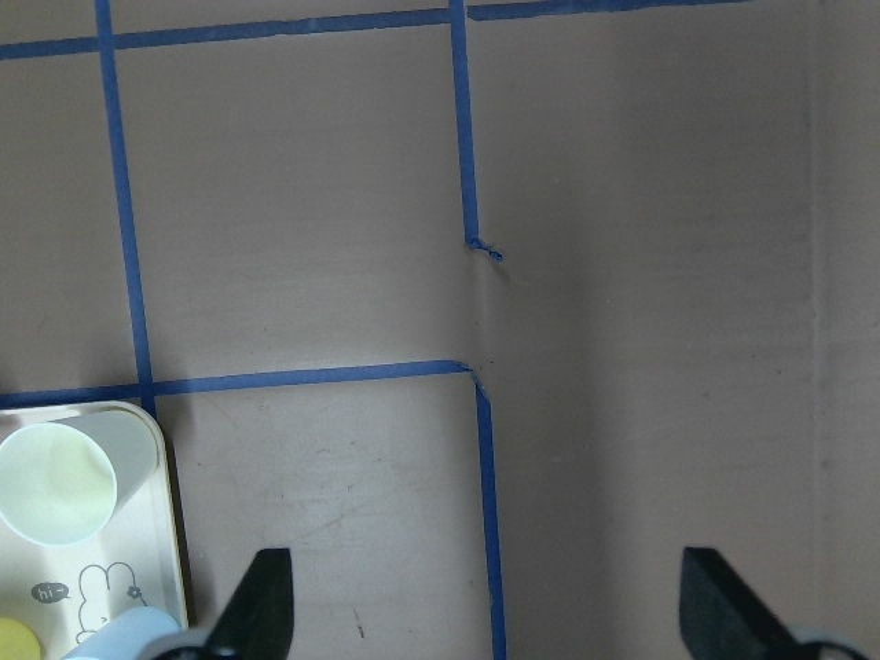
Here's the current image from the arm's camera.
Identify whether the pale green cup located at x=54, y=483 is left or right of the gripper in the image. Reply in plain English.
Measured against the claw, the pale green cup located at x=54, y=483 lies left.
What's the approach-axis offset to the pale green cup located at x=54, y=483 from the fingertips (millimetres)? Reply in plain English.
Looking down the gripper's axis, the fingertips are behind the pale green cup located at x=54, y=483 by 262 millimetres.
